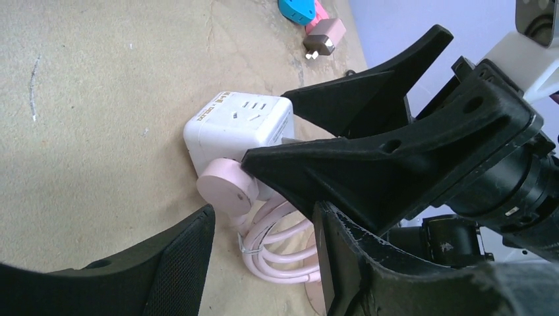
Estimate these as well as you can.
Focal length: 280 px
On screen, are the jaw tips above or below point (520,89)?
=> below
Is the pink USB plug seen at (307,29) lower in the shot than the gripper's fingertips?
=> no
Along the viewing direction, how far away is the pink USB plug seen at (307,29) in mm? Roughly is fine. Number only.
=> 411
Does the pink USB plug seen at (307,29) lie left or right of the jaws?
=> right
